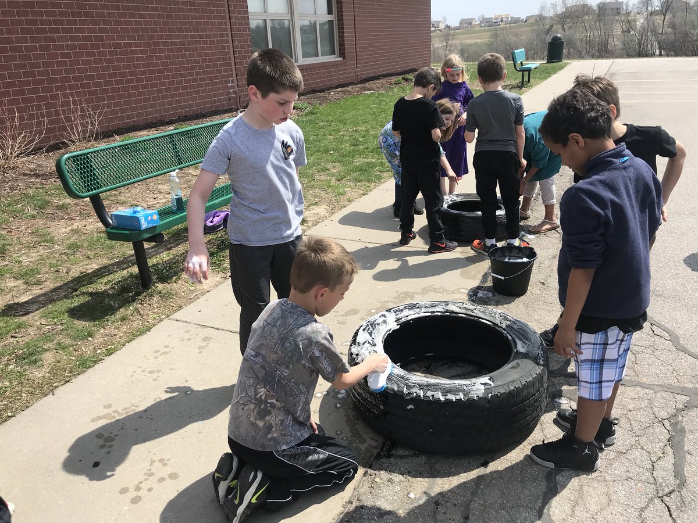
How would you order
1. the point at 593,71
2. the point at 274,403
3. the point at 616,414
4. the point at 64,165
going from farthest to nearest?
the point at 593,71 → the point at 64,165 → the point at 616,414 → the point at 274,403

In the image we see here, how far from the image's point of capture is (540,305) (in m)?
4.34

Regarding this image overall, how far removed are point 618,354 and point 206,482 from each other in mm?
2030

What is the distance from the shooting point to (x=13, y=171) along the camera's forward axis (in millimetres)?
7715

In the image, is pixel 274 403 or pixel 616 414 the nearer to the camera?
pixel 274 403

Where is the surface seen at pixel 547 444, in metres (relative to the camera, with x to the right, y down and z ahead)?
(0.98, 0.91, 2.72)

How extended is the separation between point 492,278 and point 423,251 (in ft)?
3.49

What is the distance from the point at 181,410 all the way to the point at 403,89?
15558 millimetres

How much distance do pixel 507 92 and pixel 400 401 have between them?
3.49m

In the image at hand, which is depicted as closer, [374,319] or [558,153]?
[558,153]

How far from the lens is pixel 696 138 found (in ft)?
32.5

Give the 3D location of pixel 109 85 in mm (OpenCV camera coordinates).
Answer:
(-4342, -3184, 9930)

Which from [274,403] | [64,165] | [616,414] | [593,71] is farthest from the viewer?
[593,71]

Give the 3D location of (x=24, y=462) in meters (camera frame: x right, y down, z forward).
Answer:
(-1.69, 1.04, 2.85)

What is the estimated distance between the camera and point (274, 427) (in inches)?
93.0

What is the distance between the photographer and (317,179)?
8055mm

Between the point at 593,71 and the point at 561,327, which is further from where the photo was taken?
the point at 593,71

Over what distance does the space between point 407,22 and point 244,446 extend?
21.5 meters

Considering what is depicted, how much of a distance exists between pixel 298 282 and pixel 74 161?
10.7ft

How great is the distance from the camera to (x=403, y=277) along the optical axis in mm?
4918

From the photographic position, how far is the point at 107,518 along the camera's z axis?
2479mm

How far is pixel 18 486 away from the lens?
8.80ft

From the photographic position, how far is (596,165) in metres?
2.30
